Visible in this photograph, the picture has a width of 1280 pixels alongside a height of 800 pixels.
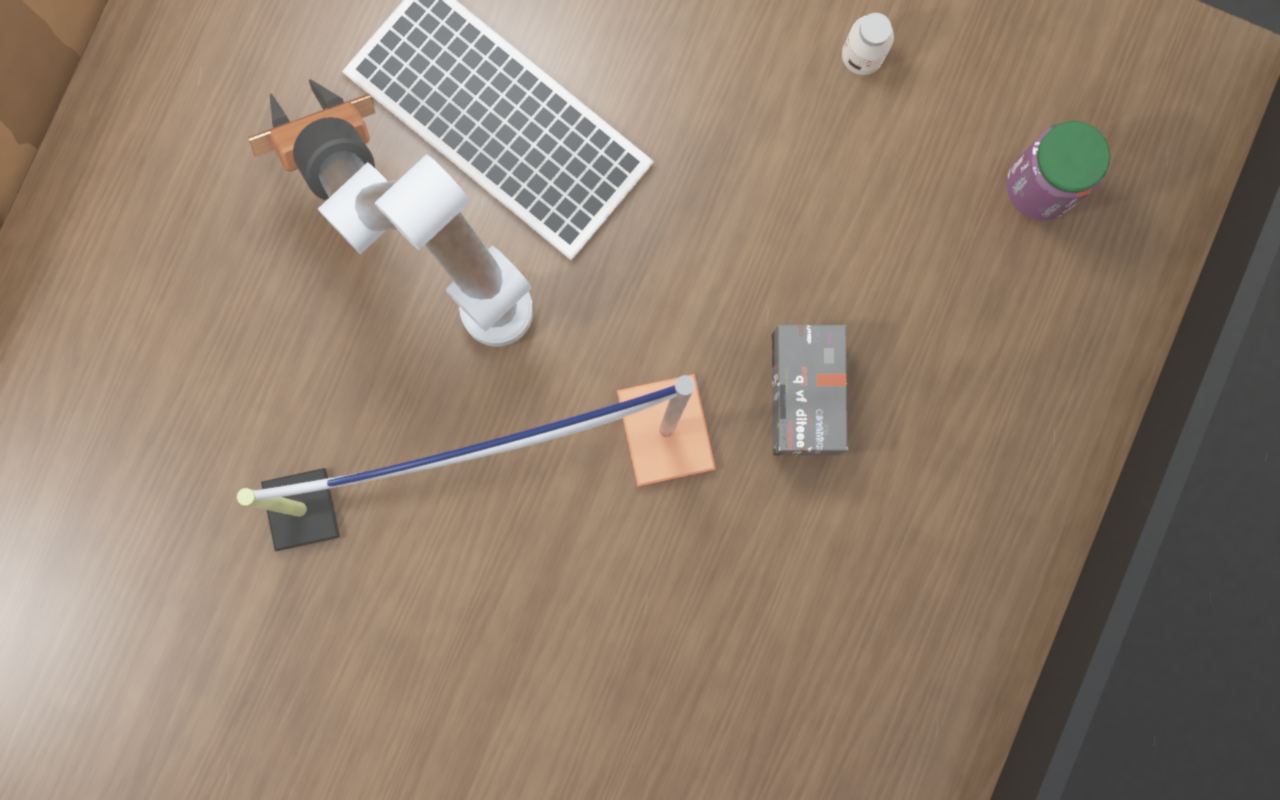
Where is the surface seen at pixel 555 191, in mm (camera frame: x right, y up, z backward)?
(-85, 210, -1903)

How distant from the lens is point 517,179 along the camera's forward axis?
6.255 ft

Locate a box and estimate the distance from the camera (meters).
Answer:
(809, 390), 1.834 meters

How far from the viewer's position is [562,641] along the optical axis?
187.8cm

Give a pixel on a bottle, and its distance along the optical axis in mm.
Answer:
(868, 44), 1857 mm

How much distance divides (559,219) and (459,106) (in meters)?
0.15

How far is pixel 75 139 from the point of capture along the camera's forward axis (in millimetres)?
1916

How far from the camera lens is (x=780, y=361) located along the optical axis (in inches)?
72.30

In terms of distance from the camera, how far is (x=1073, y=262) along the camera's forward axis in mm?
1924

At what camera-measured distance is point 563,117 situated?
1.91 m

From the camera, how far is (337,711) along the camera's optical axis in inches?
73.49

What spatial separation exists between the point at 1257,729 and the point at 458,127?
1520mm

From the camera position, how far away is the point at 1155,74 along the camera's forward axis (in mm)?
1944

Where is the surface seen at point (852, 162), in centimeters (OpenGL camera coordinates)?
(21.7, 24.2, -192.9)

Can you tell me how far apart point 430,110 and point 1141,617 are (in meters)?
1.37

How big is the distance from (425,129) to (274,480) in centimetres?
38.3
